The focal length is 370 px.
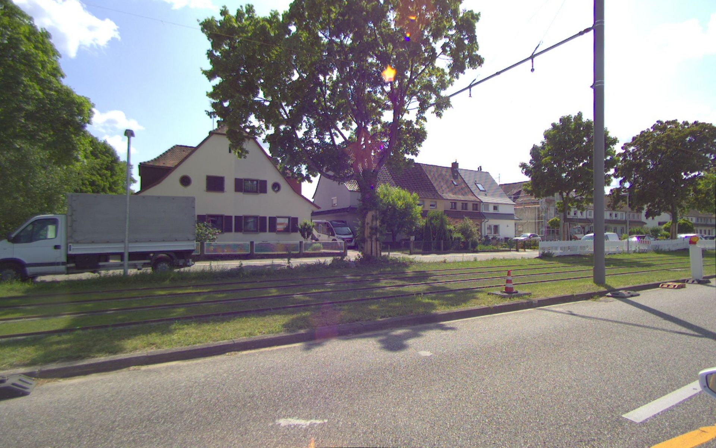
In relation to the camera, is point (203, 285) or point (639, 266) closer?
point (203, 285)

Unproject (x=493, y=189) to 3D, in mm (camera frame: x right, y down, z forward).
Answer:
(18573, -5053, 51384)

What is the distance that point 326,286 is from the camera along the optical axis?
10292 mm

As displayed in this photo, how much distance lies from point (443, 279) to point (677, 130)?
34.9 metres

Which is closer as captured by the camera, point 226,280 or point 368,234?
point 226,280

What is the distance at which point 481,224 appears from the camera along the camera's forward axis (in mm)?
47532

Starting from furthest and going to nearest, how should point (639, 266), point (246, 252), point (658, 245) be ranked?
point (658, 245) > point (246, 252) > point (639, 266)

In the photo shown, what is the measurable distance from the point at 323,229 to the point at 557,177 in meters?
20.9

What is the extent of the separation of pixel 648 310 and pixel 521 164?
2216 centimetres

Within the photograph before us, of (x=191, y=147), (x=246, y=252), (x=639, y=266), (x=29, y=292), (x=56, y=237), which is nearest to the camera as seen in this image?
(x=29, y=292)

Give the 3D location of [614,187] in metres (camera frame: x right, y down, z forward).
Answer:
(25.78, -3.86, 37.32)

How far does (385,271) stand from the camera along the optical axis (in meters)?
14.2

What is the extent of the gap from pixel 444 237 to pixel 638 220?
58.9 m

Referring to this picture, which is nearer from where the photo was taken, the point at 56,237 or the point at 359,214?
the point at 56,237

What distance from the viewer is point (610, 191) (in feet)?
125

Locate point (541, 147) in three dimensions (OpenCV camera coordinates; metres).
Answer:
(12.99, -5.46, 26.40)

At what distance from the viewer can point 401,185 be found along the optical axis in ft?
140

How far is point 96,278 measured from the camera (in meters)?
10.6

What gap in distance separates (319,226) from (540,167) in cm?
2063

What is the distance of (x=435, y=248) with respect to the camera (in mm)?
30216

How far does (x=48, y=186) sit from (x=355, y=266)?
15.3m

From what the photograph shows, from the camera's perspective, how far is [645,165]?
36.5 meters

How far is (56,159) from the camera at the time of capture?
12.2 m
